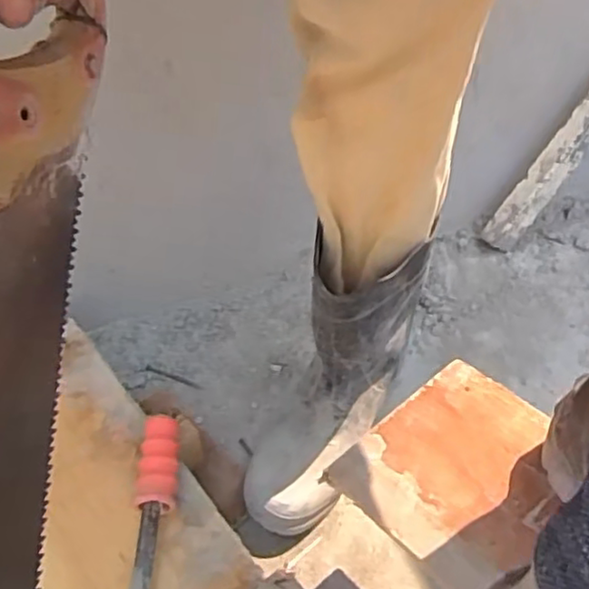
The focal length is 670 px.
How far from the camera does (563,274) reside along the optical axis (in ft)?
2.947

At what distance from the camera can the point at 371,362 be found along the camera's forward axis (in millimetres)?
656

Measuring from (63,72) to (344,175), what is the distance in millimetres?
237

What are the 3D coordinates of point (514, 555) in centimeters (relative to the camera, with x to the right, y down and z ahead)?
(14.1, 16.8, 41.8)

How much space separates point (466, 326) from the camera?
83.5 cm

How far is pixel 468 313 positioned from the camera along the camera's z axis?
84.8cm

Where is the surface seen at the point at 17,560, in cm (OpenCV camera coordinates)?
(-14.2, 13.6, 34.4)

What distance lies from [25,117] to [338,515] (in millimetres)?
494

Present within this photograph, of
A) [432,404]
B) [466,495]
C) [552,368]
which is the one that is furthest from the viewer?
[552,368]

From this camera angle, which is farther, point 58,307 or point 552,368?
point 552,368

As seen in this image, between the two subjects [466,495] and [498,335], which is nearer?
[466,495]

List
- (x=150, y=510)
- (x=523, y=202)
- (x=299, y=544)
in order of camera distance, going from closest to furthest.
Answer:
(x=150, y=510), (x=299, y=544), (x=523, y=202)

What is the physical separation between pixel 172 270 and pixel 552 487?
1.789 feet

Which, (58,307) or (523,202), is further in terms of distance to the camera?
(523,202)

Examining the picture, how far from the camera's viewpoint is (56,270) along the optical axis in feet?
1.160

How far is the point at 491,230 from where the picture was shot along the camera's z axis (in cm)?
91.6

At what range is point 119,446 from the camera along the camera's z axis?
2.061 ft

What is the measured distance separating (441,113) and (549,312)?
47.1 centimetres

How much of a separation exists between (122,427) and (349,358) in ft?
0.746

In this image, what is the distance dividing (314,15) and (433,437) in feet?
0.967

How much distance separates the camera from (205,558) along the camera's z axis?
0.563 m

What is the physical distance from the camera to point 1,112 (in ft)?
0.946

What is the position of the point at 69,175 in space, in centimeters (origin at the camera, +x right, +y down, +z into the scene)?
(-11.6, -6.1, 35.7)
